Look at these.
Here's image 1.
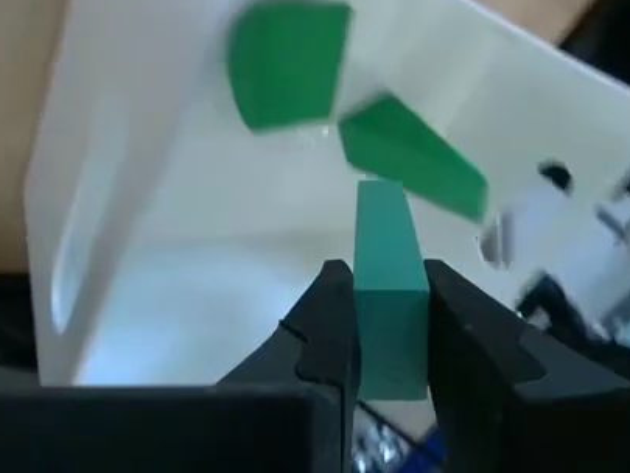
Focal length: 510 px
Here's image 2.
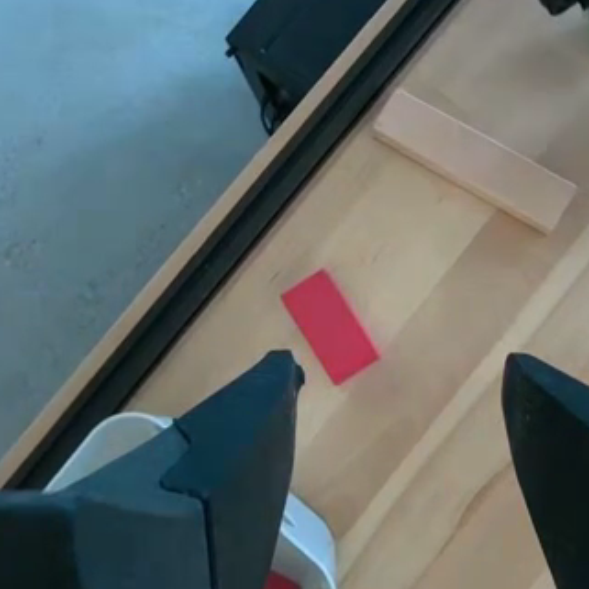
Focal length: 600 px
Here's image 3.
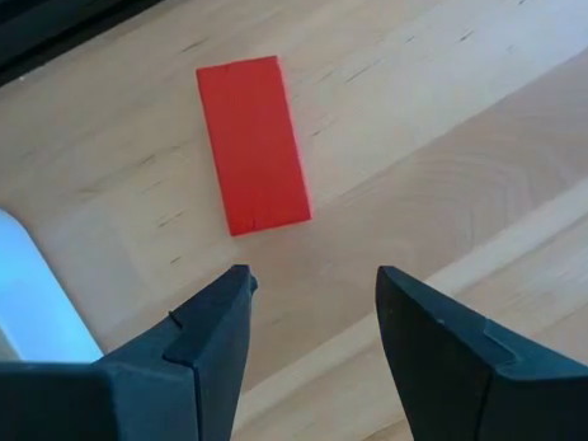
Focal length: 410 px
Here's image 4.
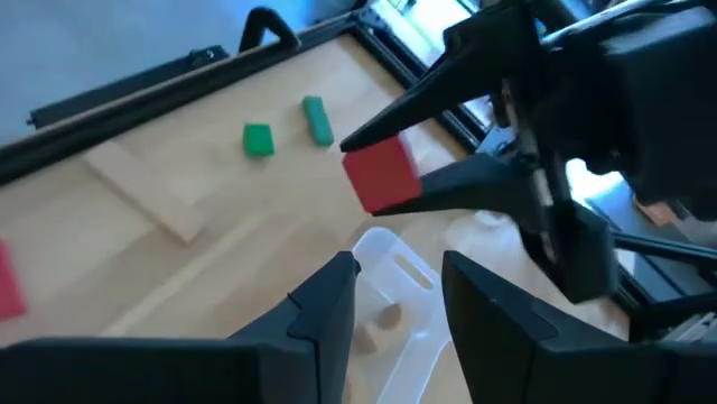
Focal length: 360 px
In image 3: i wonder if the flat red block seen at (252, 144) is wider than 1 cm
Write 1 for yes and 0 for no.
1

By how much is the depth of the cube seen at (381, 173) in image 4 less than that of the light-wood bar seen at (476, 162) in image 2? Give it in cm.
17.6 cm

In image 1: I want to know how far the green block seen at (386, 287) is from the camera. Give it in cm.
approx. 8.6 cm

